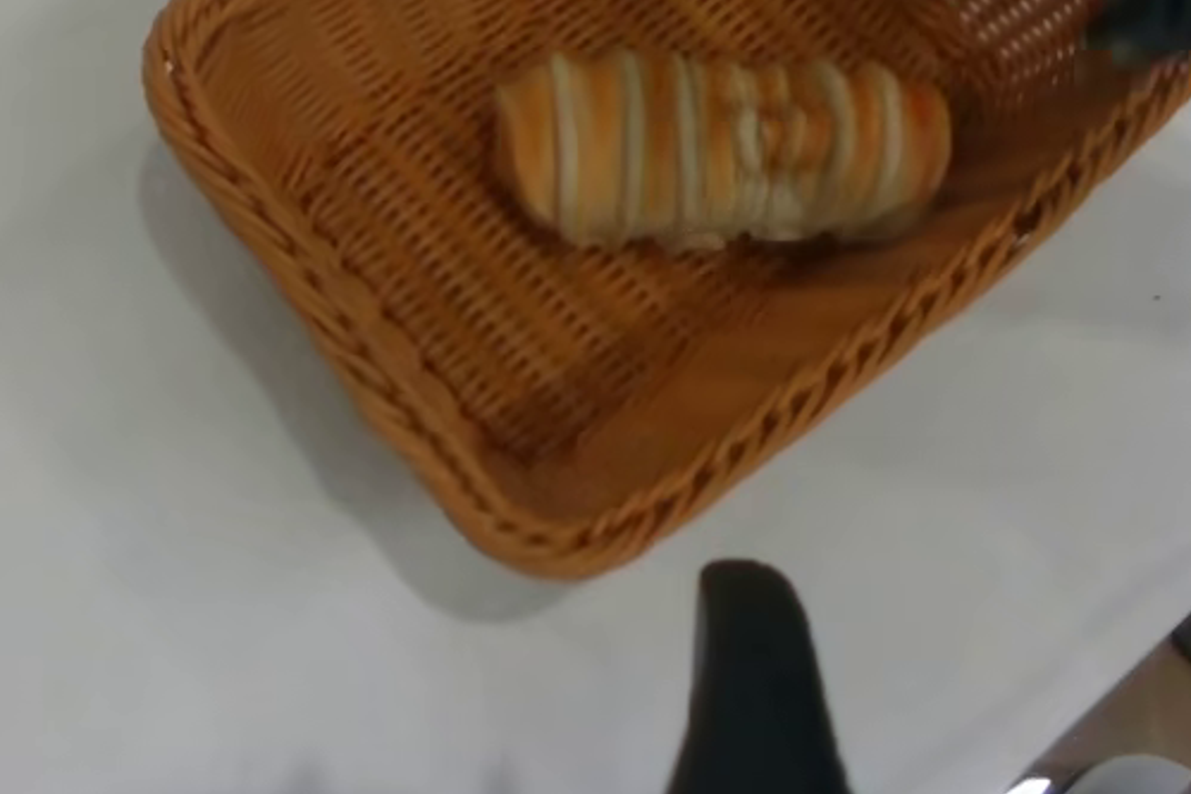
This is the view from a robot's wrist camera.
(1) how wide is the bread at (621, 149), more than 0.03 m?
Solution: yes
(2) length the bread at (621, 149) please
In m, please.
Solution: roughly 0.145 m
